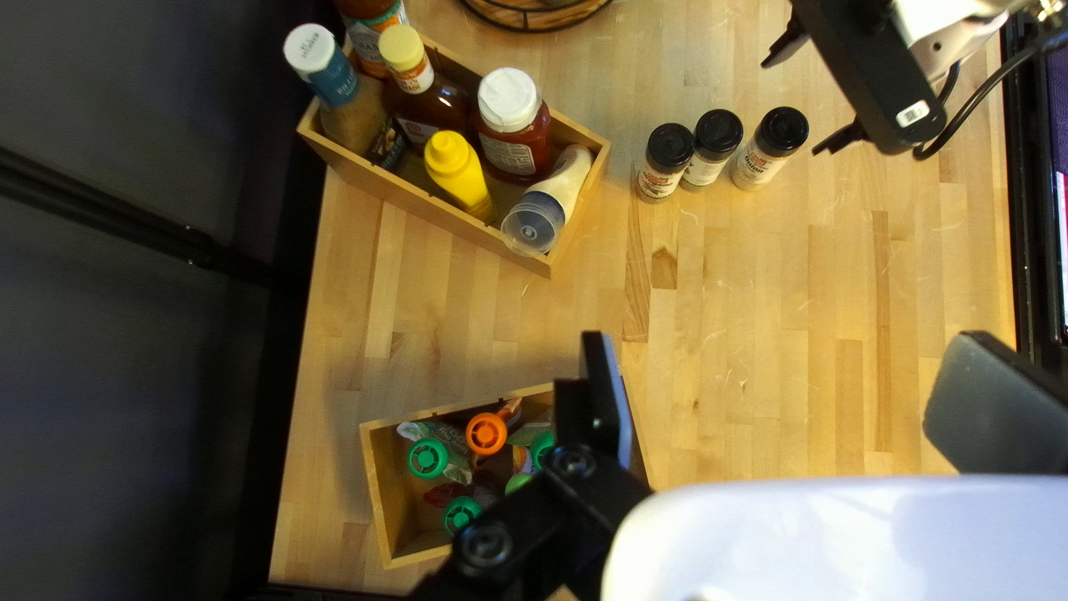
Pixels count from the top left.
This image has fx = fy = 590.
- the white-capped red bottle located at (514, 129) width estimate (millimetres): 68
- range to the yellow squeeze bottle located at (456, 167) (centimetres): 52.3
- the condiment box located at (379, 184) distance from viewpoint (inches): 23.9
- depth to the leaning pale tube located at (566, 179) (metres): 0.568
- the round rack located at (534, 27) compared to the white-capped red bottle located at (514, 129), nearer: white-capped red bottle
